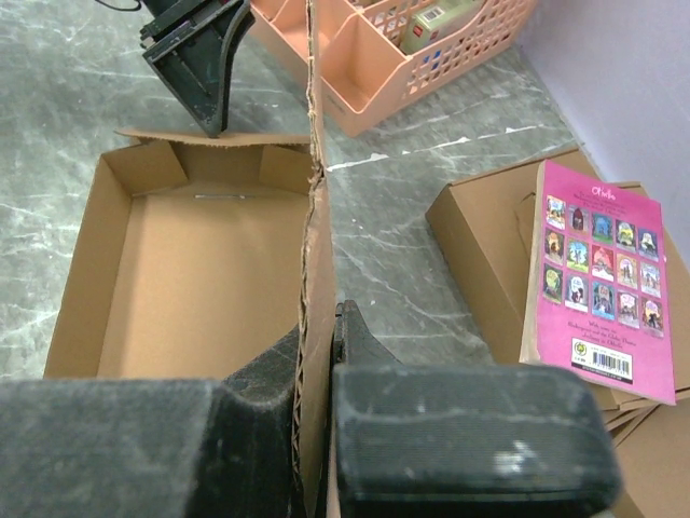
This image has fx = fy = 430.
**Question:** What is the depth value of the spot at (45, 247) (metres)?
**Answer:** 0.389 m.

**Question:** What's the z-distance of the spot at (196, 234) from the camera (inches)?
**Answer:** 15.7 in.

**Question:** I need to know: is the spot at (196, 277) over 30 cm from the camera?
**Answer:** Yes.

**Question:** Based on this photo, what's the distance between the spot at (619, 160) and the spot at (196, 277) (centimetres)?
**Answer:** 54.1 cm.

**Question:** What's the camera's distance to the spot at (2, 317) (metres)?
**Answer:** 0.359 m.

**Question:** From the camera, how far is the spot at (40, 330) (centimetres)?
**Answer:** 36.0 cm.

